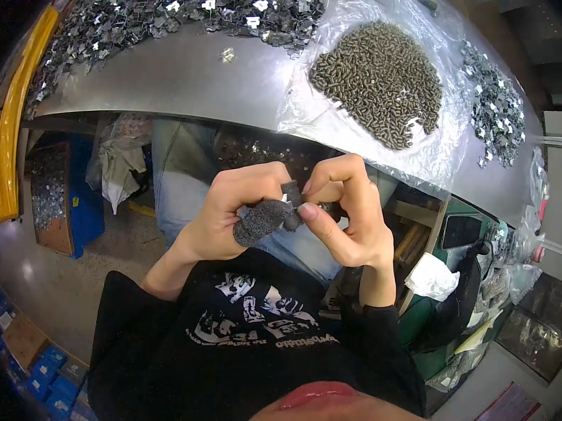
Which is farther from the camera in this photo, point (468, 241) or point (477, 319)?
point (477, 319)

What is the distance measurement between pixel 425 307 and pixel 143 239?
1220 millimetres

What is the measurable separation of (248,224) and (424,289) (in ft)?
1.36

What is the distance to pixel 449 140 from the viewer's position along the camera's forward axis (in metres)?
0.30

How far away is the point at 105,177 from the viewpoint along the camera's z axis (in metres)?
0.48

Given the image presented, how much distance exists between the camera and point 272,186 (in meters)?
0.16

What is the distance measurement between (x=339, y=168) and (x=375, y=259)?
13.0 centimetres

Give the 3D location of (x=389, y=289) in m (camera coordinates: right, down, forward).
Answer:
(0.174, 0.129, 0.303)

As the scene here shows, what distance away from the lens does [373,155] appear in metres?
0.29

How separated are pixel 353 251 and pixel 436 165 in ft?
0.90

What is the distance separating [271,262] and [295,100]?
312 millimetres

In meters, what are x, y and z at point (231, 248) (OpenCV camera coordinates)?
(-0.045, 0.034, 0.189)

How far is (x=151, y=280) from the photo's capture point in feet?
0.93

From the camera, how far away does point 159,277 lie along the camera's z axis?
265 millimetres

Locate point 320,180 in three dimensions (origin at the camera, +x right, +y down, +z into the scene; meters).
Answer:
(0.028, -0.022, 0.154)

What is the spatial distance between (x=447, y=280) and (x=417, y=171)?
0.25 m

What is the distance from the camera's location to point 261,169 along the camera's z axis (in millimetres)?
173

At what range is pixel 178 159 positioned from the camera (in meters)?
0.41

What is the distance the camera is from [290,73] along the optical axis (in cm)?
25.8
